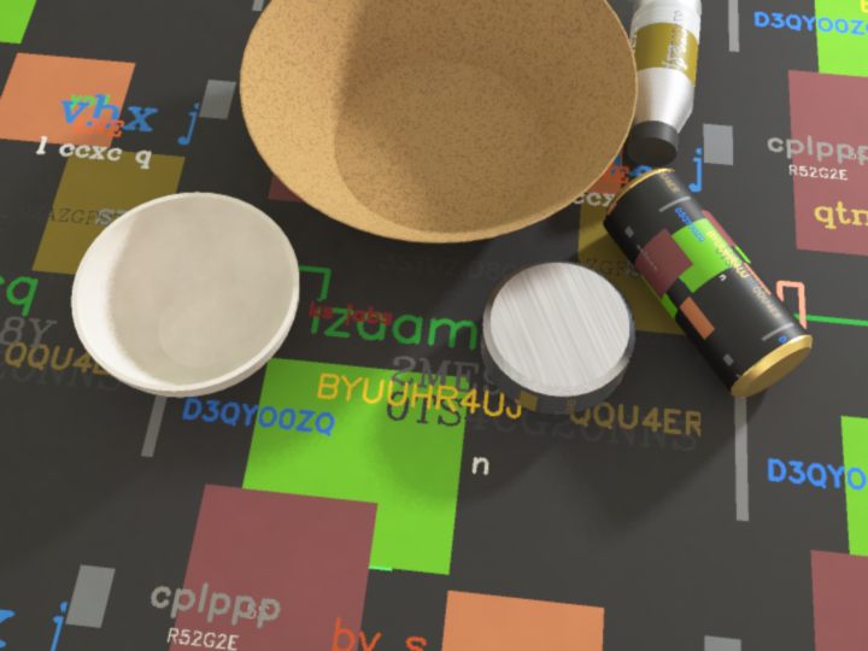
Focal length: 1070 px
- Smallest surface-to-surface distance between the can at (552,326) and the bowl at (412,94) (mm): 23
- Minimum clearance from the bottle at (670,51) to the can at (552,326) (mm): 94
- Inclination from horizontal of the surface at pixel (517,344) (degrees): 0
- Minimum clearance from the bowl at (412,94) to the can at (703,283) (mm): 20
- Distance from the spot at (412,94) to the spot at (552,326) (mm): 207
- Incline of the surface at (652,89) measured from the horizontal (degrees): 27
